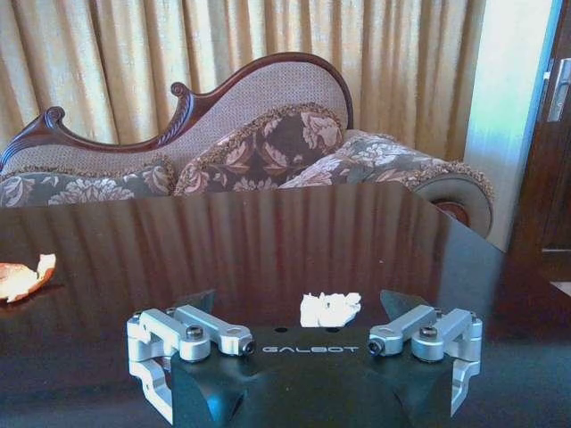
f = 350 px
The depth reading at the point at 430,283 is 0.31 meters.
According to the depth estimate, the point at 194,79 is 2.05 meters from the camera.
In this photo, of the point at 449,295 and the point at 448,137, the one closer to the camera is the point at 449,295.
